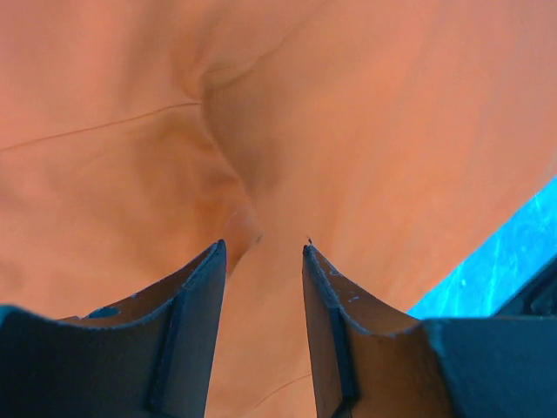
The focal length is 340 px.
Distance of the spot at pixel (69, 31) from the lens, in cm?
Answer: 14.3 cm
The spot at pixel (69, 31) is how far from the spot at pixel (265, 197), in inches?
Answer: 4.9 in
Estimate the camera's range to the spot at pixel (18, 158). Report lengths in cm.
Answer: 15.1 cm
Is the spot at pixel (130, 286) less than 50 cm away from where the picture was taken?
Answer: yep
